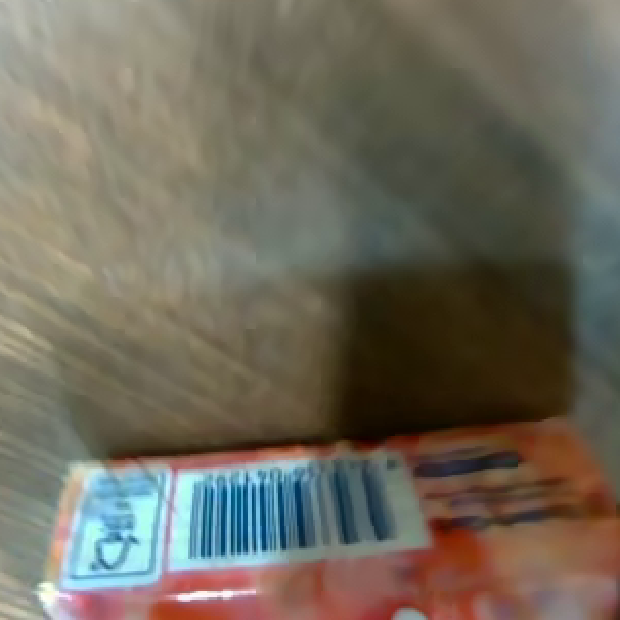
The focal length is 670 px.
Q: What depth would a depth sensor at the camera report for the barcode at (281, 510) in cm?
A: around 8.8 centimeters
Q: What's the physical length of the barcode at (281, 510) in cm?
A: around 3.2 centimeters
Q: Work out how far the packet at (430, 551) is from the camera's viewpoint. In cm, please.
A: around 8.0 centimeters
